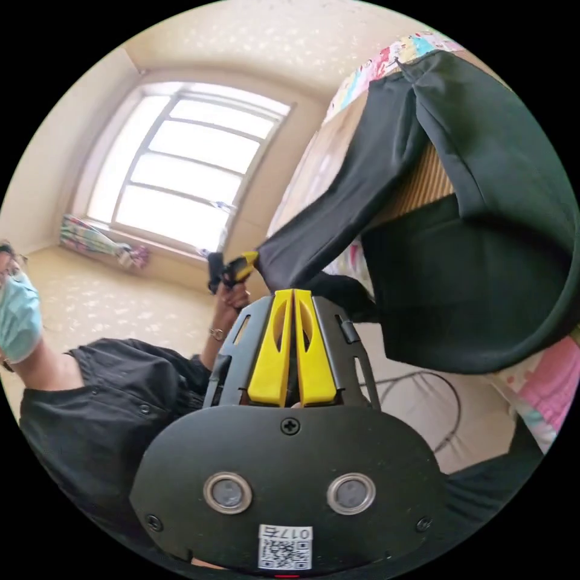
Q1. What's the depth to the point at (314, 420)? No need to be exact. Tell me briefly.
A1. In this image, the depth of the point at (314, 420) is roughly 2 inches.

